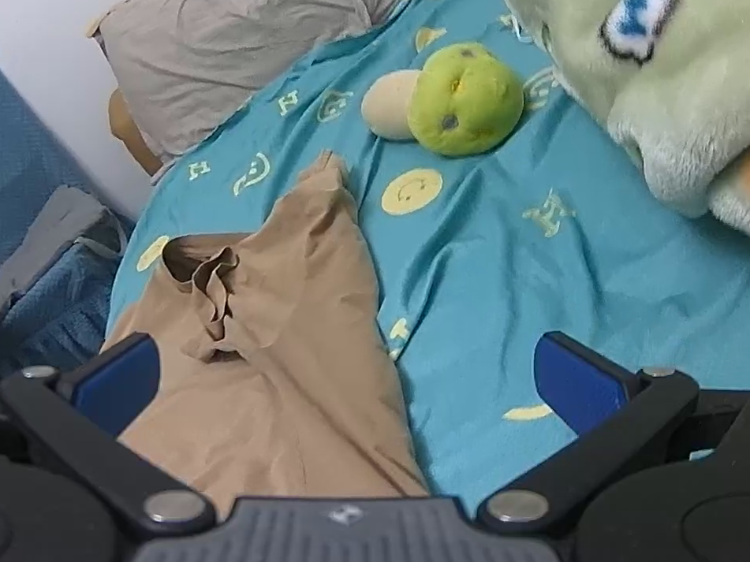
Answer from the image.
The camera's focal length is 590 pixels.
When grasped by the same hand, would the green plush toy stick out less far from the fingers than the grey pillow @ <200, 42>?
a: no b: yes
b: yes

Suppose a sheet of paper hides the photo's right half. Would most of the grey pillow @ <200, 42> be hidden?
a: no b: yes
a: no

